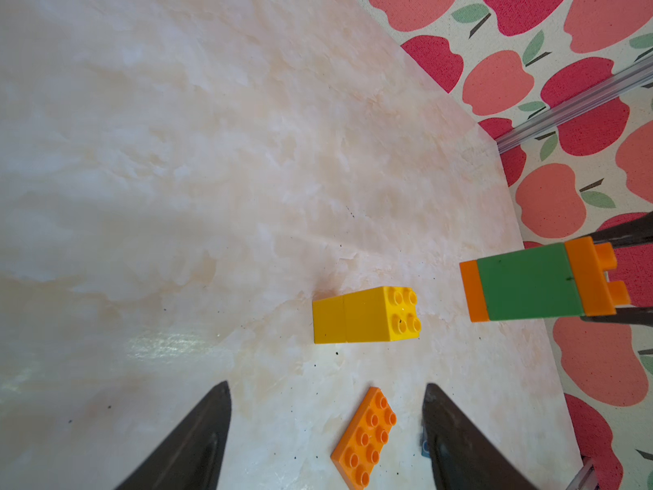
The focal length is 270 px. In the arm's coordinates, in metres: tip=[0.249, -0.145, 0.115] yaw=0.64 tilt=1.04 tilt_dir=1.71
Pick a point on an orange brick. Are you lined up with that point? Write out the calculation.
Orange brick: at (366, 436)
Spot straight below the gripper: (219, 379)
Error right in the picture: about 0.115 m
Error up in the picture: about -0.041 m
Picture right, in the arm's axes = (cos(yaw), sin(yaw)) = (cos(0.64), sin(0.64)) = (0.802, 0.597)
Picture up, in the arm's axes = (-sin(yaw), cos(yaw)) = (-0.597, 0.802)
Move = error right * picture right + error up * picture up = 0.115 * (0.802, 0.597) + (-0.041) * (-0.597, 0.802) = (0.117, 0.036) m
Target = tip + move = (0.249, -0.145) + (0.117, 0.036) = (0.366, -0.109) m
Distance to move = sqrt(0.117^2 + 0.036^2) = 0.122 m
Lined up (within 0.02 m)? 0.122 >= 0.02, so no
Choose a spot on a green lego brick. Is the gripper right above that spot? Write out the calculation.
Green lego brick: at (529, 284)
Spot straight below the gripper: (219, 379)
Error right in the picture: about 0.094 m
Error up in the picture: about 0.042 m
Picture right, in the arm's axes = (cos(yaw), sin(yaw)) = (cos(0.64), sin(0.64)) = (0.802, 0.597)
Picture up, in the arm's axes = (-sin(yaw), cos(yaw)) = (-0.597, 0.802)
Move = error right * picture right + error up * picture up = 0.094 * (0.802, 0.597) + 0.042 * (-0.597, 0.802) = (0.050, 0.090) m
Target = tip + move = (0.249, -0.145) + (0.050, 0.090) = (0.299, -0.055) m
Distance to move = sqrt(0.050^2 + 0.090^2) = 0.103 m
Lined up (within 0.02 m)? 0.103 >= 0.02, so no
